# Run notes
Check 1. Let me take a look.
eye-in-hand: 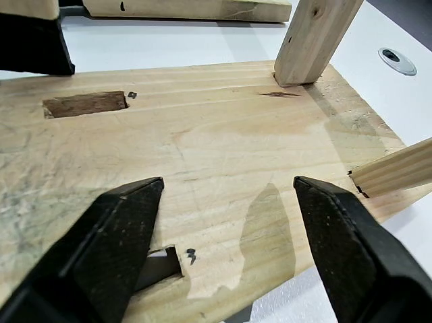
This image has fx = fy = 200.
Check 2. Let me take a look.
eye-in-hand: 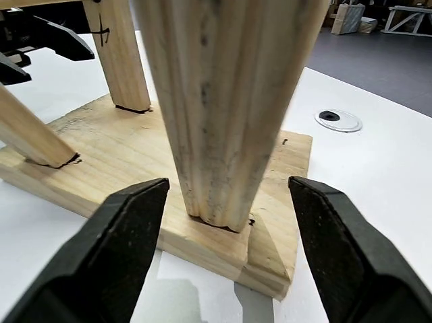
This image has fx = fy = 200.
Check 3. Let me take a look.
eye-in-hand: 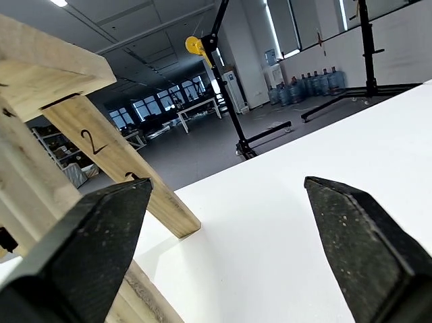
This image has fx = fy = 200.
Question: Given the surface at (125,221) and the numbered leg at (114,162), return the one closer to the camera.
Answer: The surface at (125,221), I think.

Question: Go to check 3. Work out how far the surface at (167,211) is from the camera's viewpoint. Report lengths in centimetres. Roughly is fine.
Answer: Its depth is about 27cm.

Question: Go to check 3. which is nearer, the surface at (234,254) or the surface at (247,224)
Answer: The surface at (234,254) is nearer.

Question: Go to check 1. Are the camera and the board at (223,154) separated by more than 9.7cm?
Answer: Yes

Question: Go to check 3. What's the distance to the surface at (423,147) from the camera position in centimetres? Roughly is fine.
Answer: Depth: 27cm.

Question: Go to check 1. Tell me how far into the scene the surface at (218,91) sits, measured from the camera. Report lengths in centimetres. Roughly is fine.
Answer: About 15cm from the camera.

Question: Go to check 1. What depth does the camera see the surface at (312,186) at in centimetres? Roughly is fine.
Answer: Roughly 8cm from the viewpoint.

